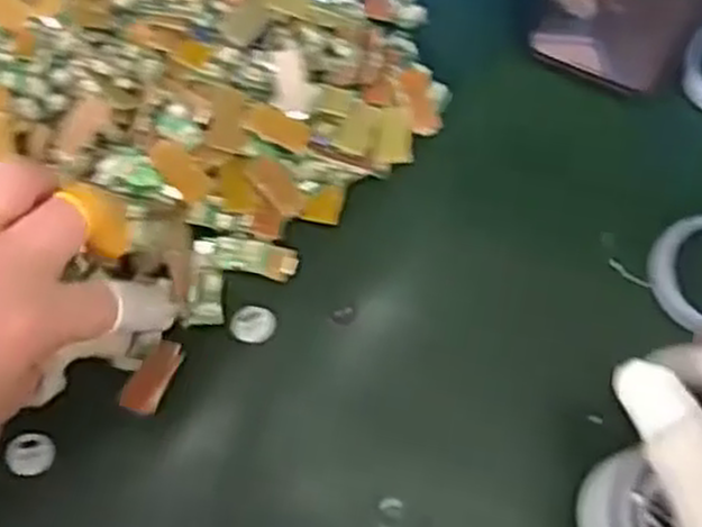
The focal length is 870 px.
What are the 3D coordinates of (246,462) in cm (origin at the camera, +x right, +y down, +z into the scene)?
(-4.5, 8.5, 38.3)

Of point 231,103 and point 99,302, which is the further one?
point 231,103

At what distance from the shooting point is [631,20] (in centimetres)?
41.2

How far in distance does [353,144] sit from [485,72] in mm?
81

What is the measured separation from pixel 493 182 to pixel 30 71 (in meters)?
0.222

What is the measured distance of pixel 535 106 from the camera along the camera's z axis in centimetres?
43.3

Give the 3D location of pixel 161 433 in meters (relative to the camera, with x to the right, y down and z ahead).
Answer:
(-0.082, 0.073, 0.385)

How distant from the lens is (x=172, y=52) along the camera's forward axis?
414 mm

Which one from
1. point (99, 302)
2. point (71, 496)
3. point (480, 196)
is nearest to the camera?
point (99, 302)

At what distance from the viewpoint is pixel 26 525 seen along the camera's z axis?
0.369 meters

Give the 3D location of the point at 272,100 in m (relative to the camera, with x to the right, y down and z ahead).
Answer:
(-0.038, -0.079, 0.415)

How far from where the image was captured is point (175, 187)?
0.401m

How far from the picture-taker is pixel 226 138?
0.409 metres

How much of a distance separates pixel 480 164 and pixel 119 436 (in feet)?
0.678

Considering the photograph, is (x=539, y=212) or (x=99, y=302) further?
(x=539, y=212)

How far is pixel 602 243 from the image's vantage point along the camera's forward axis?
42.0cm

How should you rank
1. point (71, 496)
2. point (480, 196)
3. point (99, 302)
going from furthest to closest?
point (480, 196) → point (71, 496) → point (99, 302)

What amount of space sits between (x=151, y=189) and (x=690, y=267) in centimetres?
25.5

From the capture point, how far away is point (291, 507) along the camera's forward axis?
0.379m

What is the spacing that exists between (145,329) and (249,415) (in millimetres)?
59

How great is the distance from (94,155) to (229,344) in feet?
0.348

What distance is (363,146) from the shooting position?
0.417 meters
